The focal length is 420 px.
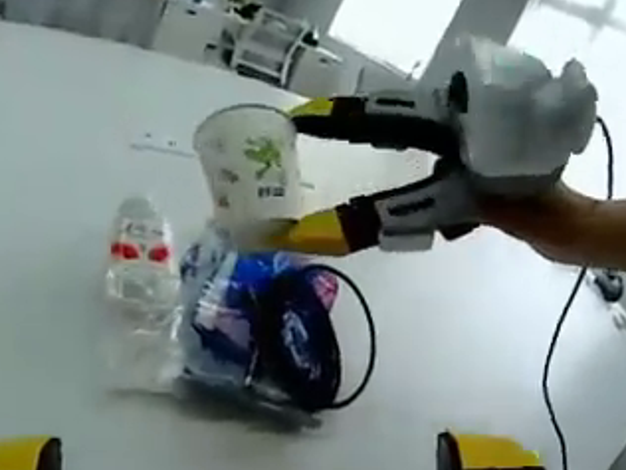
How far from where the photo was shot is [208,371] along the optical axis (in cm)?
25.6

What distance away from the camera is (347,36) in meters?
4.133

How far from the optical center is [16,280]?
0.247m

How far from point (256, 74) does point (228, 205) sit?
3.385m

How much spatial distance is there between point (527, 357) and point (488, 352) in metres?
0.110

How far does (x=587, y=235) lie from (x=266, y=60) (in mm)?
3397

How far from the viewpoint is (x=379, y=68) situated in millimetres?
3695

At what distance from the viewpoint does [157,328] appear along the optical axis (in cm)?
24.6

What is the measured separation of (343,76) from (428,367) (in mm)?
3741

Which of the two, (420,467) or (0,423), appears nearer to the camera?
(0,423)

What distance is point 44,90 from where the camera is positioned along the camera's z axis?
51.3cm

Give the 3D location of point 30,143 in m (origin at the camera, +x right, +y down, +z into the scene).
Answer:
(-0.314, -0.109, 0.388)

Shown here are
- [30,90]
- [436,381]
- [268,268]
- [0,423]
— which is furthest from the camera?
[30,90]

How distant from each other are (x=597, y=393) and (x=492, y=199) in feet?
2.098

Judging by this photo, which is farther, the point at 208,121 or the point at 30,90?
the point at 30,90

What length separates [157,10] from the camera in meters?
0.998

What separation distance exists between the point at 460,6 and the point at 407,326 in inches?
132.37

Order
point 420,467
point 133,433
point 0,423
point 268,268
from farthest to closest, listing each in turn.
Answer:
point 268,268
point 420,467
point 133,433
point 0,423

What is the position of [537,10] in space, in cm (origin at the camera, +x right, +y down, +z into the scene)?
(168.7, -160.4, 239.7)

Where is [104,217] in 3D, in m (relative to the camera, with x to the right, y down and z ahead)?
(-0.193, -0.018, 0.355)

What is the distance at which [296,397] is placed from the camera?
10.50 inches

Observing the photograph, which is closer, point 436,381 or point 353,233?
point 353,233

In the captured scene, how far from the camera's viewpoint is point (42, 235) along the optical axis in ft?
0.974
